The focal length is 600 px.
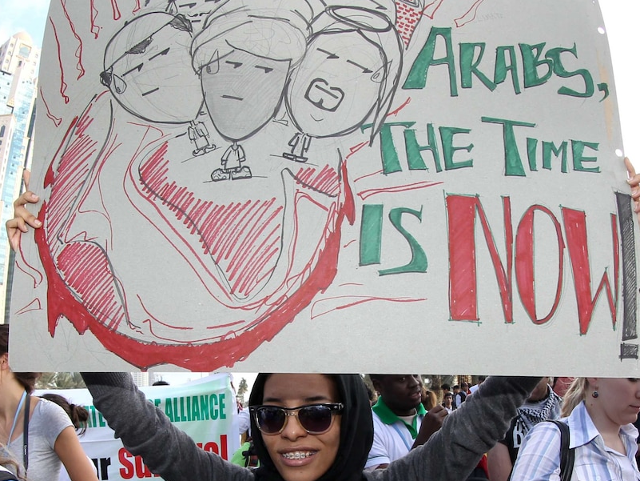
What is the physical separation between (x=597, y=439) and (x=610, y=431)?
0.15 meters

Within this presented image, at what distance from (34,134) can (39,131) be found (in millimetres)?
28

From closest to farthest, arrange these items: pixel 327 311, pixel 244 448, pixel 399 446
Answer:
pixel 327 311, pixel 399 446, pixel 244 448

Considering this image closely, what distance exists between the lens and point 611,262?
1478 mm

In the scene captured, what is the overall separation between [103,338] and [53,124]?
0.64m

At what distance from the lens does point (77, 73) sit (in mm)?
1757

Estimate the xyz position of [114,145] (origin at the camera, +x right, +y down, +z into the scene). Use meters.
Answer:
(-0.57, -0.26, 1.67)

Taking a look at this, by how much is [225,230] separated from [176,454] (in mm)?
609

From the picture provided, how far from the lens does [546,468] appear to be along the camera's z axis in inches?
82.3

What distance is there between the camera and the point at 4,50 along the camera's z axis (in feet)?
126

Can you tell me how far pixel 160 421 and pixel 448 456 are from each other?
758 millimetres

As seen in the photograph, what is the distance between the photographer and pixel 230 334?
1483 millimetres

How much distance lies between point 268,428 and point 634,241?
105 centimetres

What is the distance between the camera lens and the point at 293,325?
1.46 meters

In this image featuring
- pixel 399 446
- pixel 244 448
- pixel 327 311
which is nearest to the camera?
pixel 327 311

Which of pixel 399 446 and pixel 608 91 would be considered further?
pixel 399 446

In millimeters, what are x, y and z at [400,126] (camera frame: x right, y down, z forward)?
(211, -297, 1574)

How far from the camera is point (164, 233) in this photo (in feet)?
5.15

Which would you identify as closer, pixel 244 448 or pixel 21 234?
pixel 21 234

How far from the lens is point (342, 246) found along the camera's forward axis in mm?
1498

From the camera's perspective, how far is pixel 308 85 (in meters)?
1.61

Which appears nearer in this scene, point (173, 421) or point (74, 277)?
point (74, 277)

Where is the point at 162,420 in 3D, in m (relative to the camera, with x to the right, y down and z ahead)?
(-0.43, 0.49, 1.63)
